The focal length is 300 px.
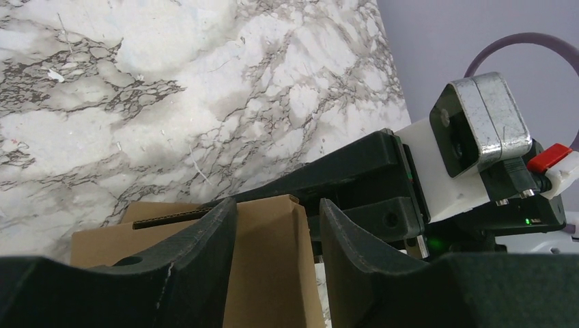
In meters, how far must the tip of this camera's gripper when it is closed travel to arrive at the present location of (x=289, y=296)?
0.043

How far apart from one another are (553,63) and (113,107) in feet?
2.335

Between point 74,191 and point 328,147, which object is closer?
point 74,191

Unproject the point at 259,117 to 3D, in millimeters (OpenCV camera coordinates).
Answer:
(-36, -55, 327)

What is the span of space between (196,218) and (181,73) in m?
0.157

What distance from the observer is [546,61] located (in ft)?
1.791

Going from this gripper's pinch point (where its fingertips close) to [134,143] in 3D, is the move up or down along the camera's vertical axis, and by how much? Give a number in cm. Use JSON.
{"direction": "up", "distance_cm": 3.7}

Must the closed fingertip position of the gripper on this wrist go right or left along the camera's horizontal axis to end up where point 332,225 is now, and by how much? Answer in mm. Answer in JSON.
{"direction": "right", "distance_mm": 22}

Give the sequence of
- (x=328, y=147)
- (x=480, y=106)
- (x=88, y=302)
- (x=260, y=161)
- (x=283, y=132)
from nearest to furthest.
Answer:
1. (x=88, y=302)
2. (x=480, y=106)
3. (x=260, y=161)
4. (x=283, y=132)
5. (x=328, y=147)

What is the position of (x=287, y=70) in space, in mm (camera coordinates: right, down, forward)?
(-7, -123, 375)

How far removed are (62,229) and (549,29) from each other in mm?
756

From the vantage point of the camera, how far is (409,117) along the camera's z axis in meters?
0.696

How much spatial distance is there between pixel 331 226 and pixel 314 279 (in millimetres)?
63

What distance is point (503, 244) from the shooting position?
0.260m

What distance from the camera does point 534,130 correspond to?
23.24 inches

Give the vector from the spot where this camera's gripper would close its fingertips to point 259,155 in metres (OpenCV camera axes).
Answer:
(-0.028, -0.032, 0.168)

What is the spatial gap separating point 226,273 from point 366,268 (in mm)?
75

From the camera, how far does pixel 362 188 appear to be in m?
0.181

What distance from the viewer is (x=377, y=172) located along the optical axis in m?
0.173

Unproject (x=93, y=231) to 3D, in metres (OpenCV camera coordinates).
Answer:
(-0.113, 0.037, 0.167)

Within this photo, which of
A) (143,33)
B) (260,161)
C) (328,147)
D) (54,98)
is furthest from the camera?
(328,147)

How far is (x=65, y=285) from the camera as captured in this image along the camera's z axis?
0.129ft

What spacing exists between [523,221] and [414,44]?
0.580 metres

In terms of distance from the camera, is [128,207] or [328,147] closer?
[128,207]

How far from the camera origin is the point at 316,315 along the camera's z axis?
147mm

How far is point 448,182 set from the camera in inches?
6.42
